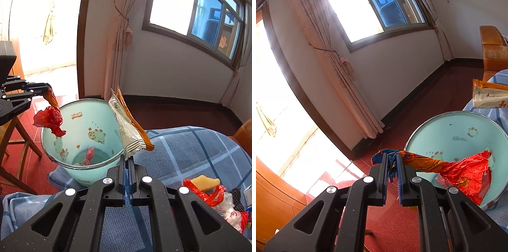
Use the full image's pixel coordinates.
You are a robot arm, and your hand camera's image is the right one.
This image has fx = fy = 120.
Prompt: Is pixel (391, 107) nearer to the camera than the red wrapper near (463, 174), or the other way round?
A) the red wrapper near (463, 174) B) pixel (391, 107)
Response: A

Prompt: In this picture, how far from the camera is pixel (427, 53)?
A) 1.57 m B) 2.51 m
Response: A

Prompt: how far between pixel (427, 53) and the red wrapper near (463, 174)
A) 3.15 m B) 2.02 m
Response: B

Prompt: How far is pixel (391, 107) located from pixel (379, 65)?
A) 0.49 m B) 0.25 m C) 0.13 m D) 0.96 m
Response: A

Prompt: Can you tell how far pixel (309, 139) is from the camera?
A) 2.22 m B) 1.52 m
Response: A

